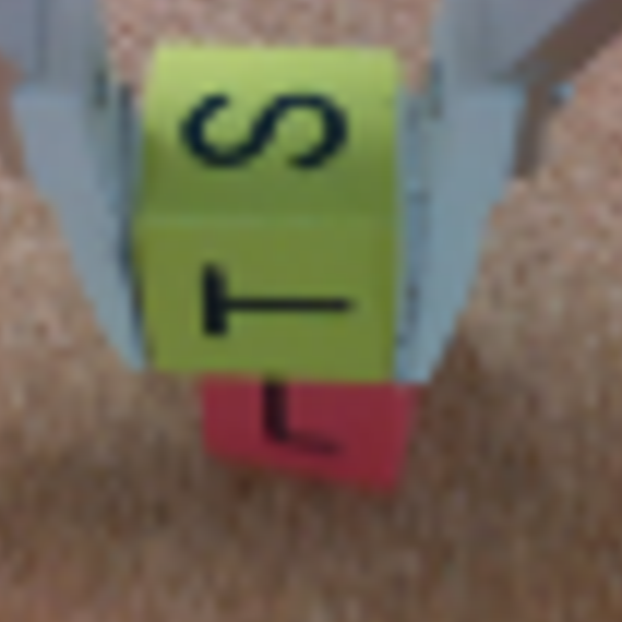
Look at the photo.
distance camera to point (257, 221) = 17 centimeters
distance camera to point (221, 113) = 18 centimeters
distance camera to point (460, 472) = 22 centimeters
